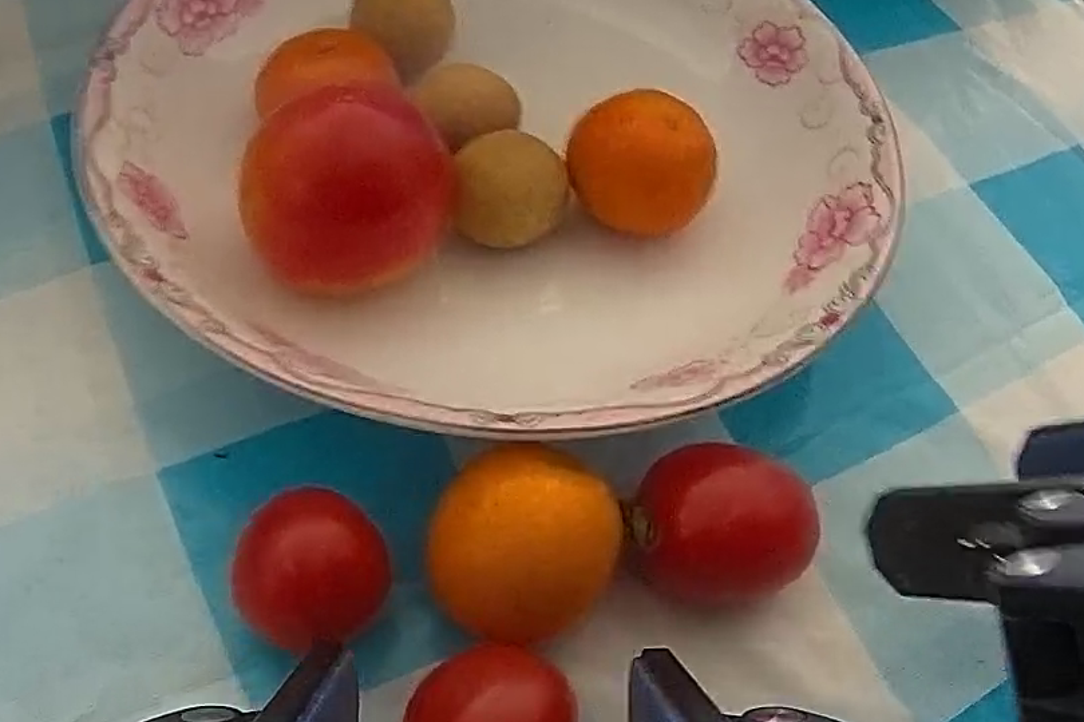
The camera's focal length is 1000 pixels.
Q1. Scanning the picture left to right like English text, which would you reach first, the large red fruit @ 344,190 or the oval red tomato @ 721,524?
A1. the large red fruit

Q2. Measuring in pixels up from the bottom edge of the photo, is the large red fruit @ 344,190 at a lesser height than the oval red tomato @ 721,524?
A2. no

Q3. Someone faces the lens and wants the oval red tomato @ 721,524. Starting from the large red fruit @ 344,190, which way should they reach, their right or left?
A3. left

